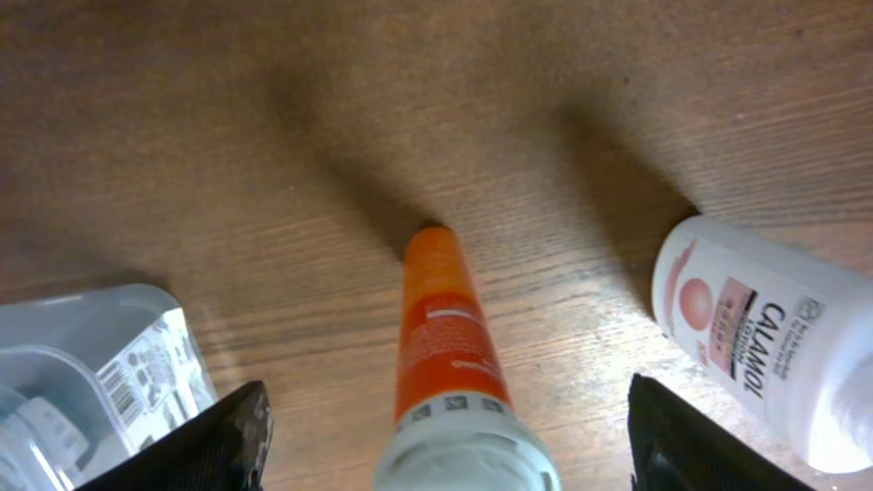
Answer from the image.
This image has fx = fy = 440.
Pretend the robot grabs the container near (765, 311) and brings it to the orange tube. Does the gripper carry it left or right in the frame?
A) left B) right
A
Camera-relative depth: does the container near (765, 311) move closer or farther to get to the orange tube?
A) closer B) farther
A
